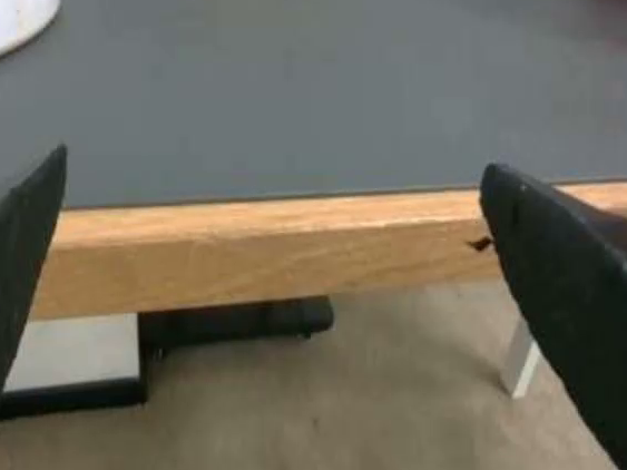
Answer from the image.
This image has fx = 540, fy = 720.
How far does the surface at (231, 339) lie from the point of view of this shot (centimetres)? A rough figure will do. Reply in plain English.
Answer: The camera sees the surface at (231, 339) at a depth of 127cm.
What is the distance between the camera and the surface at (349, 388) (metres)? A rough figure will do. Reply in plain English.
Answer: The depth of the surface at (349, 388) is 1.24m.
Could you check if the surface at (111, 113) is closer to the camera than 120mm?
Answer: no
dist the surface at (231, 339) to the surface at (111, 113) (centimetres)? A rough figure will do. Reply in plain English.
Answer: The actual distance between the surface at (231, 339) and the surface at (111, 113) is close to 108cm.
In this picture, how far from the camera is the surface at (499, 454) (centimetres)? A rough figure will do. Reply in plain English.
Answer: Measured from the camera, the surface at (499, 454) is 119cm away.
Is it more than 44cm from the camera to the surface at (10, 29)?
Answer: no
